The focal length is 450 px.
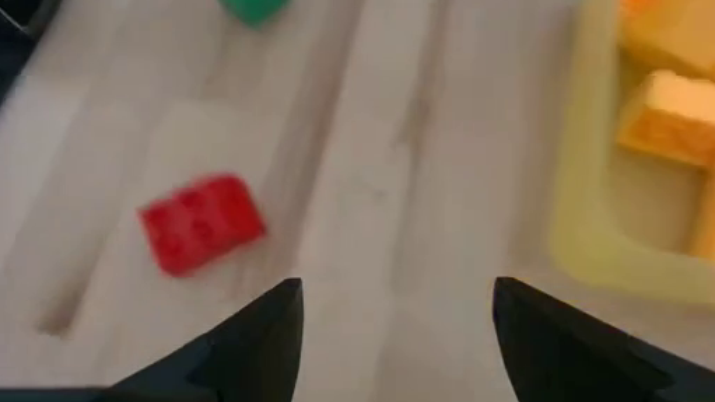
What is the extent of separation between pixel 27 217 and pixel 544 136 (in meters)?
0.257

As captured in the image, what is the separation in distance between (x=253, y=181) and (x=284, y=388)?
146 mm

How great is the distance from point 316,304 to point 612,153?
0.155 meters

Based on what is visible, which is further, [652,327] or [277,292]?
[652,327]

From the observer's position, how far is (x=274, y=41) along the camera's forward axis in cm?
25.3

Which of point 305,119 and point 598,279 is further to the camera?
point 305,119

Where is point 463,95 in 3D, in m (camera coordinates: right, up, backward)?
(0.054, 0.053, -0.233)

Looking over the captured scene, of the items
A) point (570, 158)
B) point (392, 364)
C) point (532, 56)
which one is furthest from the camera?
point (532, 56)

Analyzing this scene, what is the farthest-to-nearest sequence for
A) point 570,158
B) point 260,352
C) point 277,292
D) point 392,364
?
point 570,158
point 392,364
point 277,292
point 260,352

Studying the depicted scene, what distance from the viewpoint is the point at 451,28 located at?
0.820ft

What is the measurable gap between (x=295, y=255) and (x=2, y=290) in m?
0.139

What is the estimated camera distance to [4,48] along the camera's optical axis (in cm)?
24.9

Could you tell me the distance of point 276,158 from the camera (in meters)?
0.224

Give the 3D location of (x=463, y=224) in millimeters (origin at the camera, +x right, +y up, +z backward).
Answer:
(48, -11, -206)

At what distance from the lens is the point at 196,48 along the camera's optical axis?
0.254m

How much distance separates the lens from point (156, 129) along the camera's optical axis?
0.234 meters

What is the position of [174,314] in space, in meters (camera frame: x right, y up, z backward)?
(-0.081, -0.050, -0.196)

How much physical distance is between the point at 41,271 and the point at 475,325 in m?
0.200

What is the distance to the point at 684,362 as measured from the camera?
64 millimetres

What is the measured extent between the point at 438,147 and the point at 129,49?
183 millimetres

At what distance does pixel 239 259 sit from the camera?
0.205 m

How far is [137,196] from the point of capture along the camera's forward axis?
220 mm
